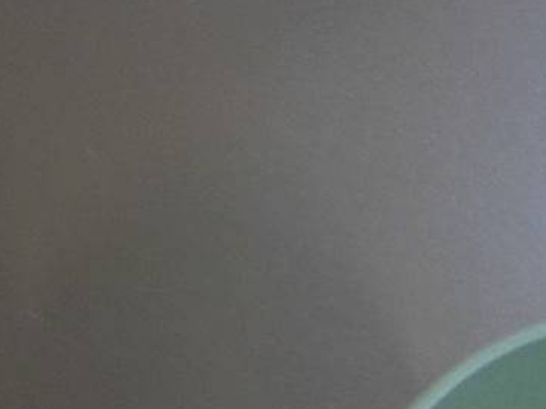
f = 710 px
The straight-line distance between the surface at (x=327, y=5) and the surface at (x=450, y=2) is 6.1 cm.
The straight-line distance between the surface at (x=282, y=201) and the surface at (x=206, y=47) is 6.4 cm.
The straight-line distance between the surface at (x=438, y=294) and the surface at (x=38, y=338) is 14.6 cm.
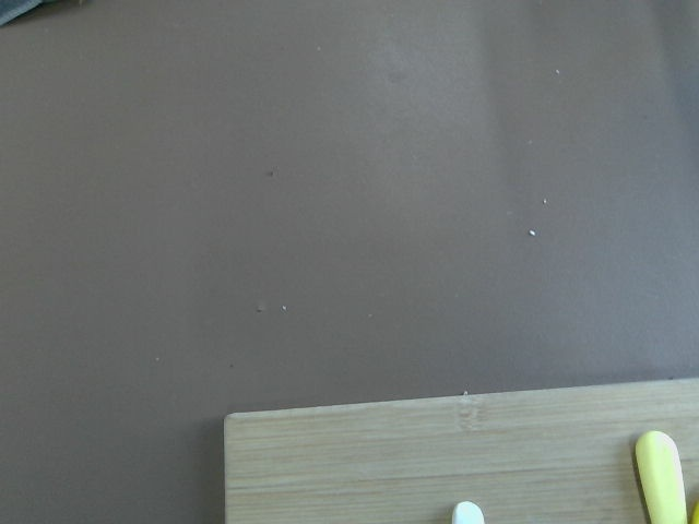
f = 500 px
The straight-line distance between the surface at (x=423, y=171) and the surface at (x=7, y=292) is 29.6 cm.
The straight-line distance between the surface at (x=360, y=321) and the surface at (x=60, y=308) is 20.2 cm.
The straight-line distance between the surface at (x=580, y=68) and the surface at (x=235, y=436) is 33.3 cm.
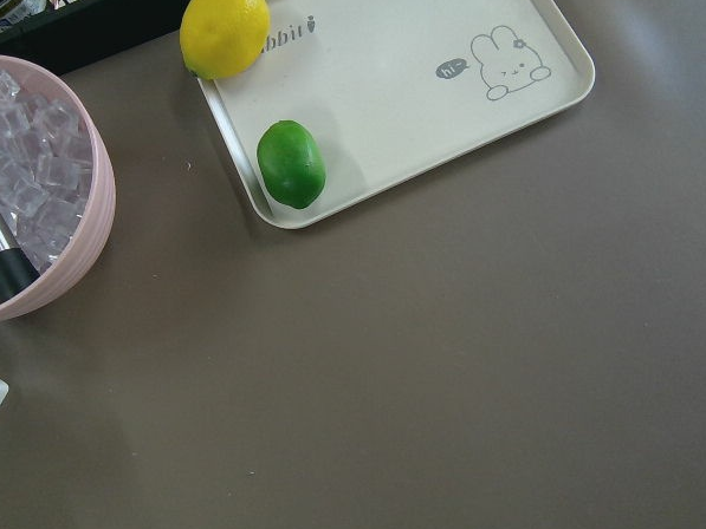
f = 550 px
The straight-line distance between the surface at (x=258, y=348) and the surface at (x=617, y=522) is 28.6 cm.
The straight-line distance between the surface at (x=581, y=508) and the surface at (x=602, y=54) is 36.6 cm.
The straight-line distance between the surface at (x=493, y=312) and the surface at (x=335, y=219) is 14.5 cm.
